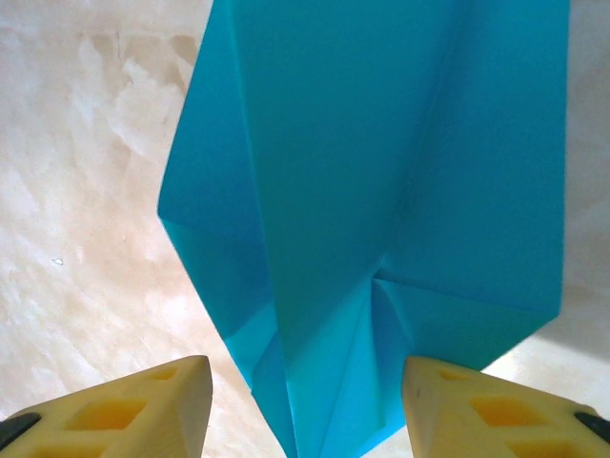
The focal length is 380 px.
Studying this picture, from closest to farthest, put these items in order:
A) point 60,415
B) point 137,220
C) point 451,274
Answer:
point 60,415
point 451,274
point 137,220

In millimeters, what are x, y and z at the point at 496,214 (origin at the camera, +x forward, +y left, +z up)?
(79, -40, 4)

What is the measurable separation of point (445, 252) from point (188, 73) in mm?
98

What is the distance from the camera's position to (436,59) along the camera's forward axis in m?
0.080

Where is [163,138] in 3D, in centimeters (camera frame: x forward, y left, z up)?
(13.4, 5.1, 3.4)

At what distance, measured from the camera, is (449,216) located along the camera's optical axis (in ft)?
0.286

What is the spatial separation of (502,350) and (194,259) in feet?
0.233

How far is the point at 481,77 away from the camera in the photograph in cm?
7.7

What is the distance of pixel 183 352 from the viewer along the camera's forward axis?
0.527 feet

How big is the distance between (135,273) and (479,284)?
13.4 cm

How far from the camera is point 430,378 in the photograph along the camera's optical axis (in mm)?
77

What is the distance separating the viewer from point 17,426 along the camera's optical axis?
6.1 cm

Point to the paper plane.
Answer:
(381, 173)

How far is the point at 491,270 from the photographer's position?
0.080m

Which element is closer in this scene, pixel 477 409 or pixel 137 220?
pixel 477 409

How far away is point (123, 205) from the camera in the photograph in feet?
0.494

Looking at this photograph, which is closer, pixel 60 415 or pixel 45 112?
pixel 60 415

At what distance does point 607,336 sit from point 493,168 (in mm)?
59
